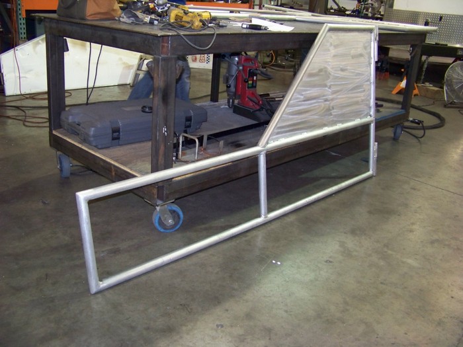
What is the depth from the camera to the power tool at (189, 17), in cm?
248.0
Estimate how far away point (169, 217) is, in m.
2.440
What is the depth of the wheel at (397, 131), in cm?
448.0
